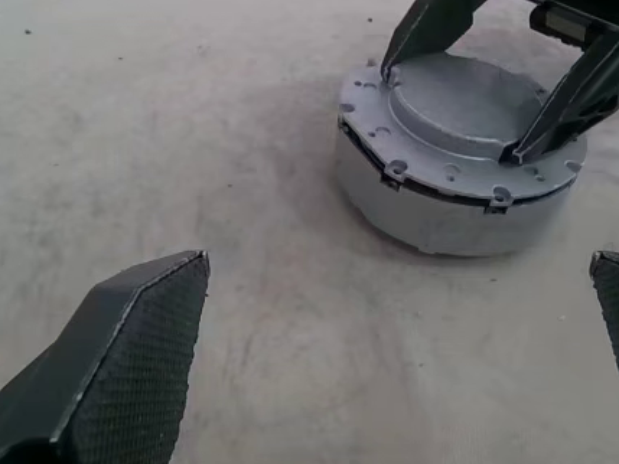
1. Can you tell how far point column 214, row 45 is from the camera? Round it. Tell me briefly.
Somewhere near 30 cm.
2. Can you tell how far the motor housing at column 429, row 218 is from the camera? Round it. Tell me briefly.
Somewhere near 19 cm.
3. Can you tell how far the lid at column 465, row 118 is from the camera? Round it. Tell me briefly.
Somewhere near 20 cm.
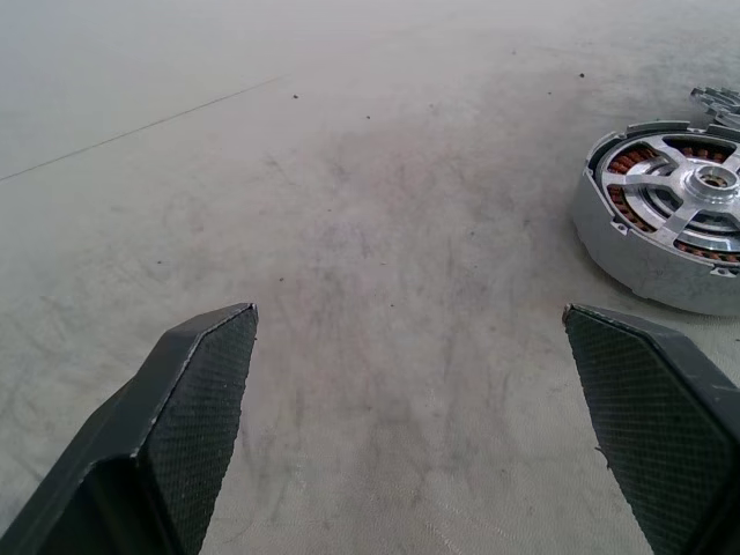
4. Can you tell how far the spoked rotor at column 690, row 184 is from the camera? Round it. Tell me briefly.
Somewhere near 18 cm.
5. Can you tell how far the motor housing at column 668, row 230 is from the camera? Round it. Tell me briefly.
Somewhere near 17 cm.
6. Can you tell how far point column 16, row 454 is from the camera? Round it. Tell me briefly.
Somewhere near 15 cm.
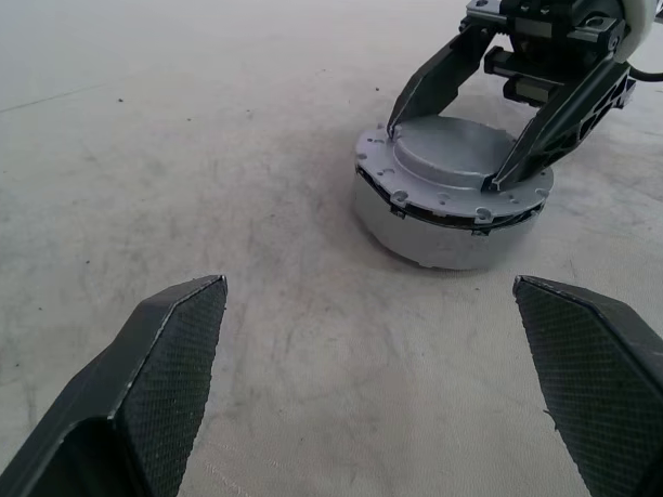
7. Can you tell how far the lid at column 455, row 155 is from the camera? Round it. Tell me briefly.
Somewhere near 18 cm.
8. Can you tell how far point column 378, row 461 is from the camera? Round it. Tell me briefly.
Somewhere near 13 cm.
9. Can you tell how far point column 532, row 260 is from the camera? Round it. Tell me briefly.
Somewhere near 19 cm.
